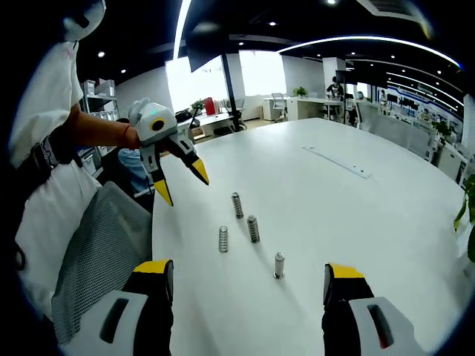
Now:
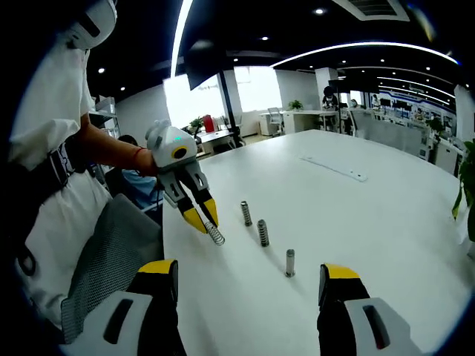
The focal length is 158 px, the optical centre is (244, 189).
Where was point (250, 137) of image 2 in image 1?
[252, 121]
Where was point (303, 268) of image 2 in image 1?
[294, 271]
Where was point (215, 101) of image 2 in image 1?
[218, 84]
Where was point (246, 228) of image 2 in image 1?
[236, 221]
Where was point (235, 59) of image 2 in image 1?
[241, 43]
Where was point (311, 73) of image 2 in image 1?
[318, 61]
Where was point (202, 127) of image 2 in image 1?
[203, 110]
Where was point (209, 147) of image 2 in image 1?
[209, 129]
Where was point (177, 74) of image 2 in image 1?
[179, 56]
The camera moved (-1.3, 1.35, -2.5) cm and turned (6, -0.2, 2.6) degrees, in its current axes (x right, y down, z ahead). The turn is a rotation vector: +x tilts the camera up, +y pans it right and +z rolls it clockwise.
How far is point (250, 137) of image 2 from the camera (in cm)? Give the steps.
In image 1: (252, 121)
Lens distortion: too large to triangulate
Estimated depth ≈ 478.2 cm
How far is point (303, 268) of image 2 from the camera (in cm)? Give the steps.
In image 1: (294, 271)
Lens distortion: too large to triangulate
Estimated depth ≈ 22.2 cm
